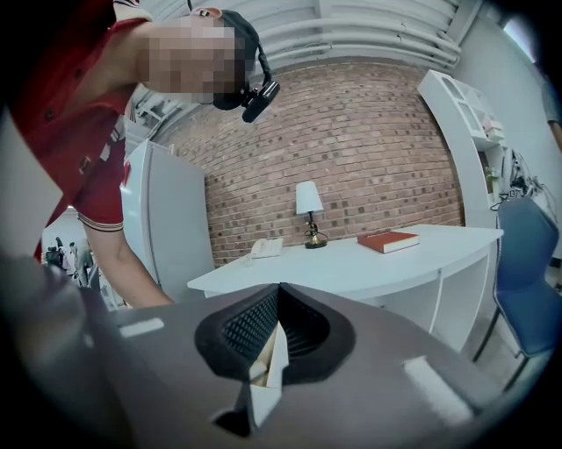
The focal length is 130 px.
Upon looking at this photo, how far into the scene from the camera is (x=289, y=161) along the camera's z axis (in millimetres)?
920

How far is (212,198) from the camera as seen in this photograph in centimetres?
109.2

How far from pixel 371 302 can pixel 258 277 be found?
2.511 feet

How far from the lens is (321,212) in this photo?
0.871m

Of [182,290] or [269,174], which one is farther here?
[269,174]

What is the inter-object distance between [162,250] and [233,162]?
0.846m

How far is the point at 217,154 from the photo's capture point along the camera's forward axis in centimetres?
108.1

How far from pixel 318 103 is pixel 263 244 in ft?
3.897

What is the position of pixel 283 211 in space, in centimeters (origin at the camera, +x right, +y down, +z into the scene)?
(1.5, -7.0, 93.8)

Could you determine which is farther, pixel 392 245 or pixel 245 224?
pixel 245 224

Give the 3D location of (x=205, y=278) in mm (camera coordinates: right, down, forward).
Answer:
(-312, 234, 475)

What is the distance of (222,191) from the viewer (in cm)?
106.4

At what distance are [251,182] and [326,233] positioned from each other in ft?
2.208

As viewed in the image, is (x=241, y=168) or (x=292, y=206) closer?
(x=292, y=206)

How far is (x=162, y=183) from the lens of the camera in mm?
631

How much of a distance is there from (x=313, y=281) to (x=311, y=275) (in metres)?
0.038

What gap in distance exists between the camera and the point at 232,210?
3.416ft

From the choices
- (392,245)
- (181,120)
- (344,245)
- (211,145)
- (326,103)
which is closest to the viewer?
(392,245)

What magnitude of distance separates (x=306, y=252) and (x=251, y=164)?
2.587 ft

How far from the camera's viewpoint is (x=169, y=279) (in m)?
0.600

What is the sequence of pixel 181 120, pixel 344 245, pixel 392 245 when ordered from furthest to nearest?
1. pixel 181 120
2. pixel 344 245
3. pixel 392 245

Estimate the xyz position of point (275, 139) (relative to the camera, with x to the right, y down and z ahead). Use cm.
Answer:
(-4.5, -64.4, 94.3)

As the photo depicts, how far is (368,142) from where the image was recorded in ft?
2.522
